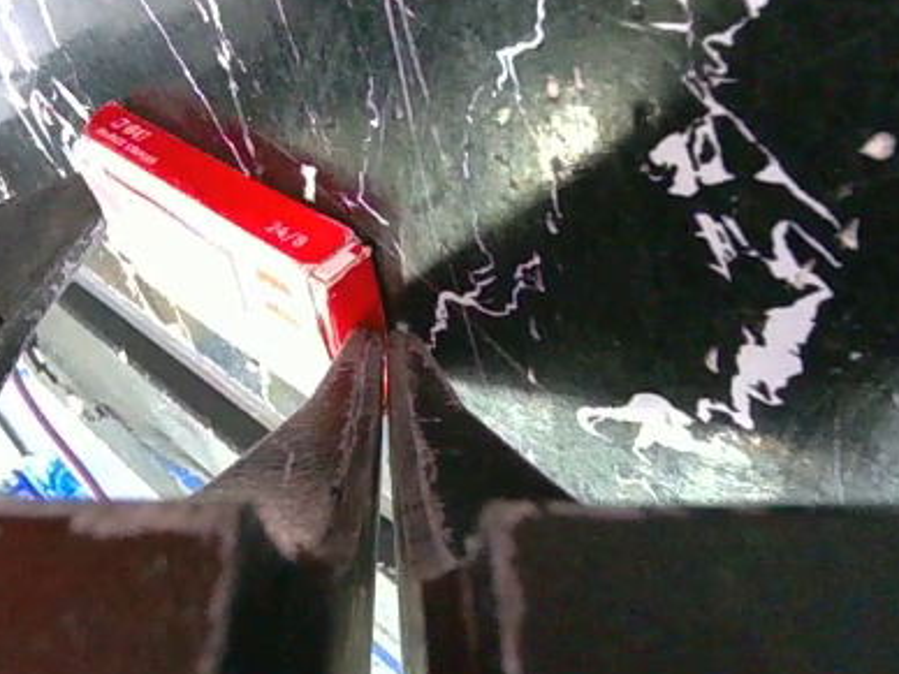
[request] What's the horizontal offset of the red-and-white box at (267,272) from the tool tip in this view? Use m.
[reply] 0.019 m to the left
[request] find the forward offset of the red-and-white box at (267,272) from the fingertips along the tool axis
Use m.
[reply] about 0.009 m
